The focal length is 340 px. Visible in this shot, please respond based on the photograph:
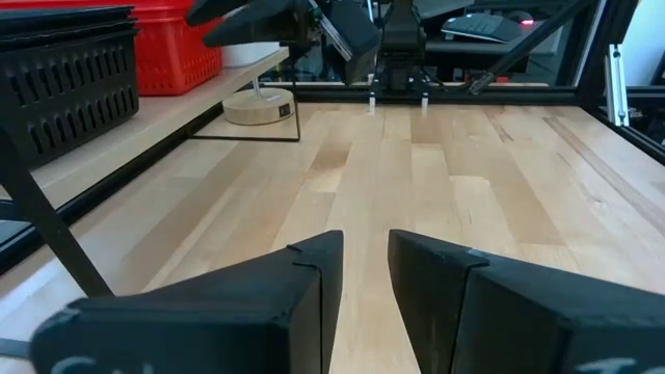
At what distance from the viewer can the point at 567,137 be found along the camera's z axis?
0.61m

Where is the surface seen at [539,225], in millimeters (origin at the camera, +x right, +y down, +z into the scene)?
(237, 42, 387)

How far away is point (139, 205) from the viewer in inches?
17.67

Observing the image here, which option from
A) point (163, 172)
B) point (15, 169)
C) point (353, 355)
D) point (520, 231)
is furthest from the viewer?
point (163, 172)

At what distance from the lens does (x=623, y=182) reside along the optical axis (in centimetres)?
46.6

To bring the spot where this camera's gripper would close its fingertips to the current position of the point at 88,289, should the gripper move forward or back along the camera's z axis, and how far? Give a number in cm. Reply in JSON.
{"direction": "forward", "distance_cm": 8.9}

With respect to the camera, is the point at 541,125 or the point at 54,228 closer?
the point at 54,228

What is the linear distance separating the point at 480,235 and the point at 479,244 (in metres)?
0.02

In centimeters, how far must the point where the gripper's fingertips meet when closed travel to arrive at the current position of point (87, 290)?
18.5

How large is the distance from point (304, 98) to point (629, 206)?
2.151ft

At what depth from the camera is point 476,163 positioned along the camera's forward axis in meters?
0.53

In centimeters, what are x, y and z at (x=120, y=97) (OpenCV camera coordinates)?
(-14.0, -6.1, 21.7)

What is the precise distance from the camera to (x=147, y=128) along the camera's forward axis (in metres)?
0.23

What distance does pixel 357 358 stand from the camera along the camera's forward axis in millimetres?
251

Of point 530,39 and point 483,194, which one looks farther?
point 530,39

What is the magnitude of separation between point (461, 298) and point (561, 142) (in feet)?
2.16

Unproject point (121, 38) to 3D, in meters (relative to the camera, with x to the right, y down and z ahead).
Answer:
(-0.136, -0.096, 0.211)

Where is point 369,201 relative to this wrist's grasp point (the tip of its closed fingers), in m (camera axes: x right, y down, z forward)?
(0.035, -0.005, 0.335)

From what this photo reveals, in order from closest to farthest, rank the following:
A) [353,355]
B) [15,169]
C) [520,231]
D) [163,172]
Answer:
[15,169] < [353,355] < [520,231] < [163,172]

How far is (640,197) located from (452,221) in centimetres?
25.9

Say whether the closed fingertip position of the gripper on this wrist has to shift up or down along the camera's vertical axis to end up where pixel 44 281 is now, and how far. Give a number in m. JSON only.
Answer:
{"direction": "down", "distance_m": 0.072}

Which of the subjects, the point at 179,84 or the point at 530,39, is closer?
the point at 179,84

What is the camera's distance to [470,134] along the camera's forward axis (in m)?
0.64

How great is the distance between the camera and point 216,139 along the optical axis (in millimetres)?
652

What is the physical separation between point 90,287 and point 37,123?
9.7 centimetres

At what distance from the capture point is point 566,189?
1.491 ft

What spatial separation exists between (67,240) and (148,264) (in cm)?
17.8
